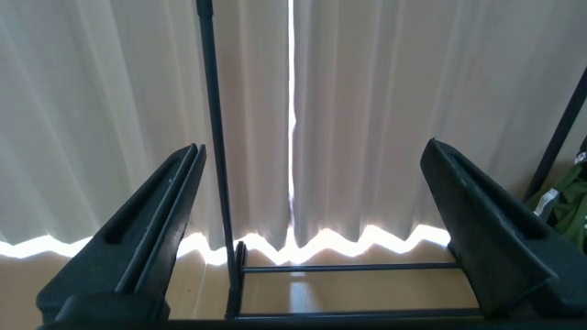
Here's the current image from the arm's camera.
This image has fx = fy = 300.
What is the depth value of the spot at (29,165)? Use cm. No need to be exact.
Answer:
86 cm.
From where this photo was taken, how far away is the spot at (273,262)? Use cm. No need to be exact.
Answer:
99 cm.
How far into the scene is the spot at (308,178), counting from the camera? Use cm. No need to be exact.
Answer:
90 cm.
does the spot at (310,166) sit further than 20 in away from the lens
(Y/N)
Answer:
Y.
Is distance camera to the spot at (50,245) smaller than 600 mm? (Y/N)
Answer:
N.
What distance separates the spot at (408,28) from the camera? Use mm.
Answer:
725 mm.
